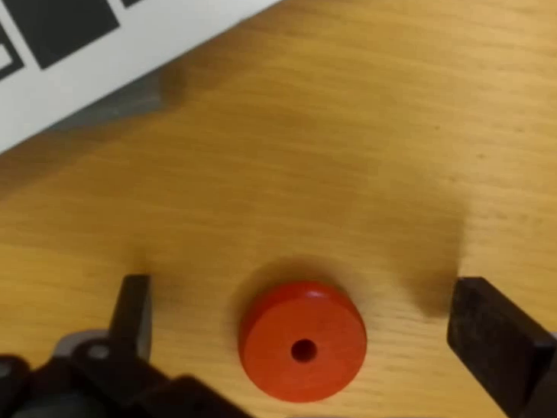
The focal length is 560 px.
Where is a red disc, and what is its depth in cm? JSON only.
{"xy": [302, 332], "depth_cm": 15.9}
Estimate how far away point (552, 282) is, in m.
0.166
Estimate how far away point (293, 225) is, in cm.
15.9
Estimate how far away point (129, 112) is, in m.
0.143
